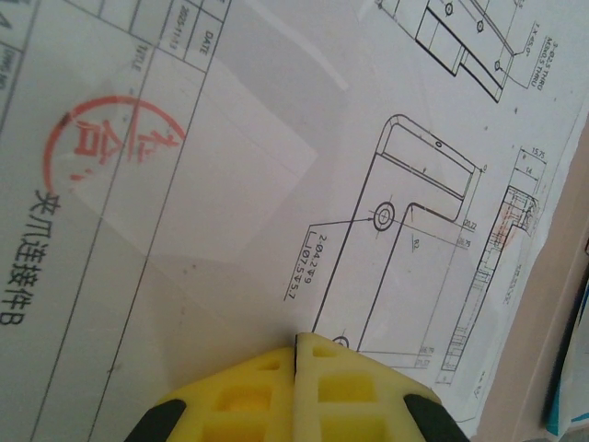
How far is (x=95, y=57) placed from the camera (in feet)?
0.184

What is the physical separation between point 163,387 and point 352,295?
5.3cm

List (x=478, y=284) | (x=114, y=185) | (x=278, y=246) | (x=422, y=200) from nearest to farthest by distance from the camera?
(x=114, y=185), (x=278, y=246), (x=422, y=200), (x=478, y=284)

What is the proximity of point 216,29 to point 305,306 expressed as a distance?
2.57 inches

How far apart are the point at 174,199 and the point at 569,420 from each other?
300 millimetres

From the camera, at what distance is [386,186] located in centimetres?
9.9

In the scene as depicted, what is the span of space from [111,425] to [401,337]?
0.282 ft

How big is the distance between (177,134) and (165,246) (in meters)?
0.021

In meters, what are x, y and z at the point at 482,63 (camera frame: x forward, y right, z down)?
(0.109, 0.059, -0.048)

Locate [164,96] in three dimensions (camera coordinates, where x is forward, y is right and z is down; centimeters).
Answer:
(6.4, -2.2, -2.2)

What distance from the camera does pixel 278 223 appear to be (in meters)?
0.083

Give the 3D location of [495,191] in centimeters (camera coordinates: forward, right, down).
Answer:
(13.0, 7.4, -1.1)

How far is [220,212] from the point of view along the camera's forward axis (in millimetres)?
75

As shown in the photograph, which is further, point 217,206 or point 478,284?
point 478,284

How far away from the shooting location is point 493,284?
0.478 ft

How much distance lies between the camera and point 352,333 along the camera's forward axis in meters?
0.105

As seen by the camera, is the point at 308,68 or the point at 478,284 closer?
the point at 308,68

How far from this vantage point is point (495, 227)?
0.136m

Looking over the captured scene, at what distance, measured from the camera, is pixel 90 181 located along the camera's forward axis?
0.060 metres

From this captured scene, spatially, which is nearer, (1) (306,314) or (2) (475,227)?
(1) (306,314)

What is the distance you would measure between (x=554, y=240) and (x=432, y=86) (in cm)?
12.2

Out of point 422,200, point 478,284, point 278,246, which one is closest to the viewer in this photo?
point 278,246

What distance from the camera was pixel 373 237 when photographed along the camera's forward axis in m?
0.101
